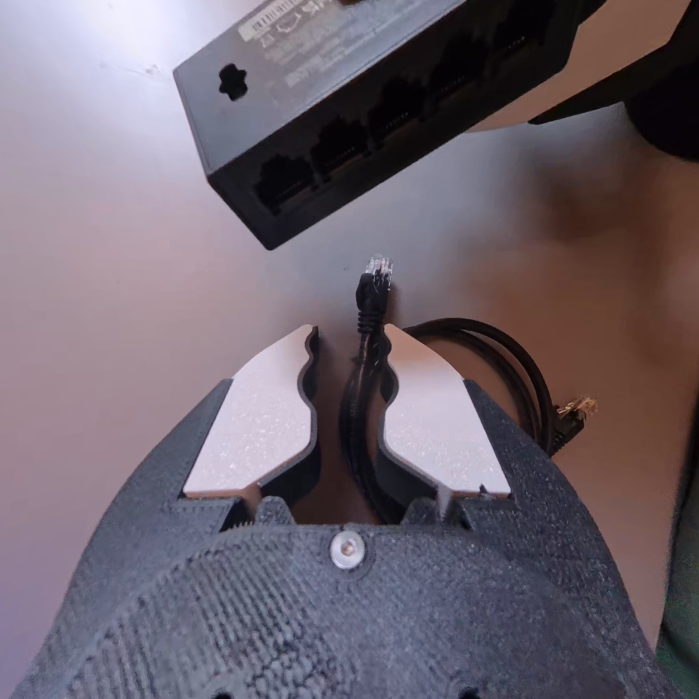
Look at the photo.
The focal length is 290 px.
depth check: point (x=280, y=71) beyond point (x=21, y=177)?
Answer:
no
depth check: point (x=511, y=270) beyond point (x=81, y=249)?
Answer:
yes
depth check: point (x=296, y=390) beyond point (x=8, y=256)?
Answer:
no
